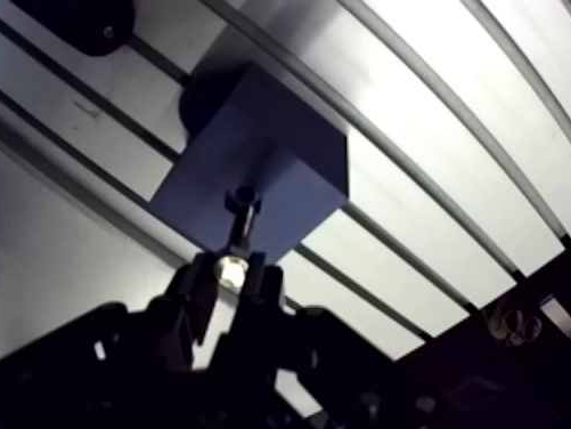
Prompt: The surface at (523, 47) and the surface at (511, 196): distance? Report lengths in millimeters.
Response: 106 mm.

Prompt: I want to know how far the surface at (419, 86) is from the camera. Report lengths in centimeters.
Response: 24.2 cm.

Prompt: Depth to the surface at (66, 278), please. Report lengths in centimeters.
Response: 35.4 cm.

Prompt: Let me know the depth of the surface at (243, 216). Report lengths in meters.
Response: 0.198 m.

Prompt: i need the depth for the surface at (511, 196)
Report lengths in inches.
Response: 10.8 in.

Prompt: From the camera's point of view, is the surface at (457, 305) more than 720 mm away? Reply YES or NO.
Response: NO.

